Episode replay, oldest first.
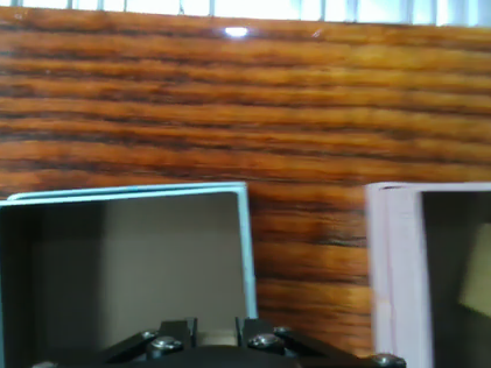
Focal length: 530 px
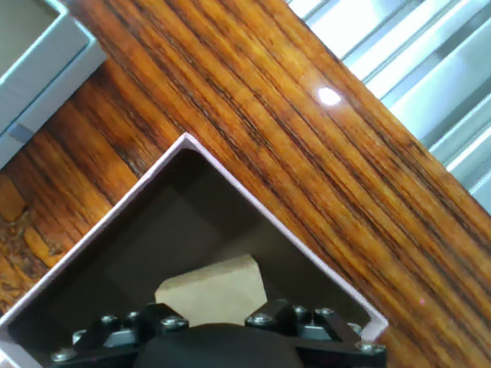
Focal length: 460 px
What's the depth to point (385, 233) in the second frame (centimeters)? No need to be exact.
37 centimetres

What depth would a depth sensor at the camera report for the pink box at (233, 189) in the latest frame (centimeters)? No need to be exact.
36 centimetres

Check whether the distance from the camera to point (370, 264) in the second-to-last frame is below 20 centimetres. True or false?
false

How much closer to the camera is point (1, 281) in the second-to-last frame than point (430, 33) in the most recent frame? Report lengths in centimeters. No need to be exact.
8 centimetres

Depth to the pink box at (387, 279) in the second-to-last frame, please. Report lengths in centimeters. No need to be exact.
33 centimetres

